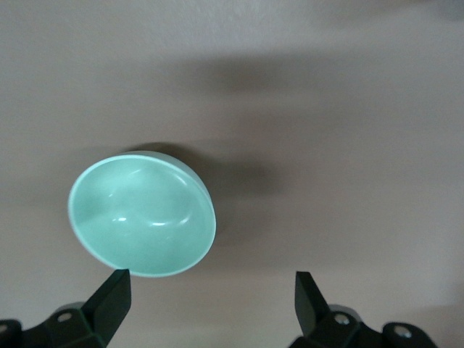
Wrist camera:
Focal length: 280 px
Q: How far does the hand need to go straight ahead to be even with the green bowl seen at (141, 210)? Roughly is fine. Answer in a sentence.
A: Depth-wise, along the approach, the green bowl seen at (141, 210) lies in front of the fingers by 15 centimeters.
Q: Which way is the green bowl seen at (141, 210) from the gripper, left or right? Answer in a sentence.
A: Aligning the TCP with the green bowl seen at (141, 210) requires a shift to the left.
